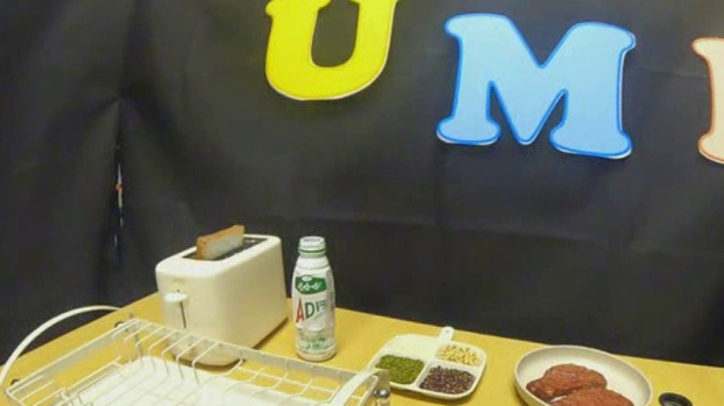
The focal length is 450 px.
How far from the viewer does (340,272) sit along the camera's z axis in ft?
2.866

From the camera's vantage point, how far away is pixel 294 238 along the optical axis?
2.956 ft

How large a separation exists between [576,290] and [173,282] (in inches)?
25.72

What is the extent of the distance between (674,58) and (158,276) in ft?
2.988

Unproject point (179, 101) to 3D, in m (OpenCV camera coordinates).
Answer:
(-0.431, -0.292, 0.980)

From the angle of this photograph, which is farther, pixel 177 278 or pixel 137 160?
pixel 137 160

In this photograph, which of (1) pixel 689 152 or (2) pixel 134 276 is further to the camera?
(2) pixel 134 276

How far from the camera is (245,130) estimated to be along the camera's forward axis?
922mm

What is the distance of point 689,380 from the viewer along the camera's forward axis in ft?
1.636

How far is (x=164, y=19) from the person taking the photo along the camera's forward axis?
3.250 ft

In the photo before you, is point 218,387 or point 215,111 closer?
point 218,387

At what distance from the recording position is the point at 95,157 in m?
1.003

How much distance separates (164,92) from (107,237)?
1.457ft

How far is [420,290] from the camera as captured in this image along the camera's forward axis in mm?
820

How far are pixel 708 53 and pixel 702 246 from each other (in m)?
0.416

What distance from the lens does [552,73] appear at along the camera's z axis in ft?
2.314

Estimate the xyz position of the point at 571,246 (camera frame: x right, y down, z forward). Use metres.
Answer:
(0.359, 0.076, 0.713)

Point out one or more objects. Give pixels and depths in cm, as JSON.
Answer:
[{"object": "bowl", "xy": [583, 387], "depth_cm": 48.1}, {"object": "white toaster", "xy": [223, 287], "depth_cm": 56.9}, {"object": "bottle", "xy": [314, 300], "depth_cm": 59.8}]
